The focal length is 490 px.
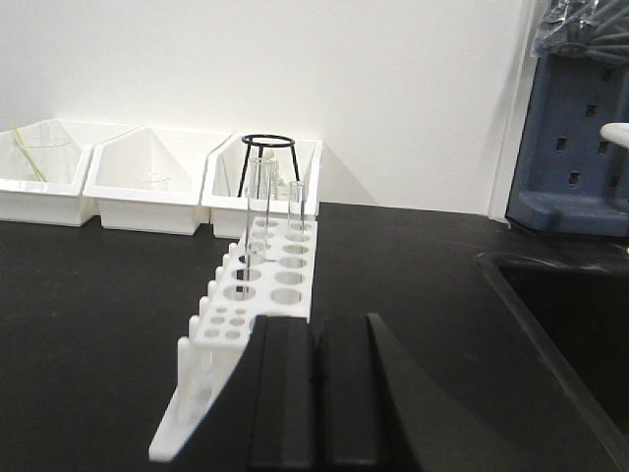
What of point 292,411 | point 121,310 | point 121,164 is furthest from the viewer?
point 121,164

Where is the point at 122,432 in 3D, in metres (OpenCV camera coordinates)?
(-0.133, 0.148, 0.343)

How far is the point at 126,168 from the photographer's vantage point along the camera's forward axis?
753mm

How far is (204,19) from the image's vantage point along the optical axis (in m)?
0.793

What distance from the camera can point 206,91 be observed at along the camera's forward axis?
83.1cm

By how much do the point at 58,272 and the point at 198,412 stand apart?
0.318m

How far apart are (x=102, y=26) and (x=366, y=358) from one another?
862 millimetres

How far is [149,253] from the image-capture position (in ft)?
2.051

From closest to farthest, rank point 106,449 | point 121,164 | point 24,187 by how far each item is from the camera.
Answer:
1. point 106,449
2. point 24,187
3. point 121,164

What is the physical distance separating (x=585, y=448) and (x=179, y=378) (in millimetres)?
298

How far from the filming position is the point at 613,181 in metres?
0.832

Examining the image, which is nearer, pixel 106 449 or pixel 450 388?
pixel 106 449

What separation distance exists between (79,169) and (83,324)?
27.8 centimetres

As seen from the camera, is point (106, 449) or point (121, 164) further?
point (121, 164)

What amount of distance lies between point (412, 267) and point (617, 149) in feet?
1.463

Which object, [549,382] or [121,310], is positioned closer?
[549,382]

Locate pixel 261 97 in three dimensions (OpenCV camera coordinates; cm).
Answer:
(-8.7, -20.9, 83.1)

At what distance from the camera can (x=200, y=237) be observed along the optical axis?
0.685 m

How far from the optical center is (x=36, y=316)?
472mm

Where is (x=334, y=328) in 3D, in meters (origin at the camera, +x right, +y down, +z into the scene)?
(0.005, 0.023, 0.104)

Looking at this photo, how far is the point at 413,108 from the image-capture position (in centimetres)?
82.8

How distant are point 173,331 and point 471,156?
1.977 ft

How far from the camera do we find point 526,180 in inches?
32.72
